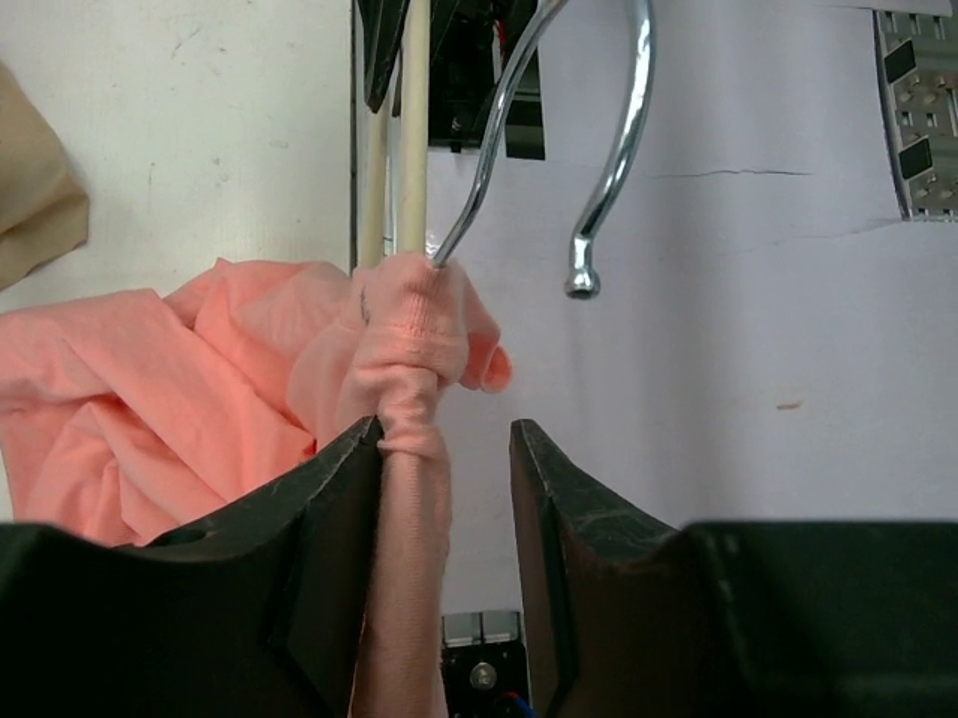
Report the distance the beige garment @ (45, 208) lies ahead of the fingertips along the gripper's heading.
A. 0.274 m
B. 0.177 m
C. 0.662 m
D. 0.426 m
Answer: A
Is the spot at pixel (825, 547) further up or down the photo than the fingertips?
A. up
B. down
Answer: B
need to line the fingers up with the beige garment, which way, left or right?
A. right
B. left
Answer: B
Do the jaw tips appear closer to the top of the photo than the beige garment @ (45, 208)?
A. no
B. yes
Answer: A
